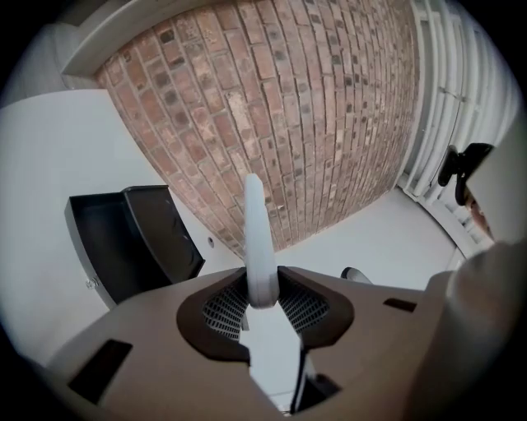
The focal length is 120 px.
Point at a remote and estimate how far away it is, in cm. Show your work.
Pixel: (257, 239)
Opposite edges: (244, 242), (272, 239)
Span in pixels = √((272 - 244)² + (242 - 239)²) = 28 px
Real span ≈ 2.3 cm
Distance = focal length · real span / span in pixels = 120 · 2.3 / 28 = 9.9 cm
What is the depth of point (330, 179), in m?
0.64
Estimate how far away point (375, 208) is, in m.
1.02
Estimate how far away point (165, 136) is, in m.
0.30
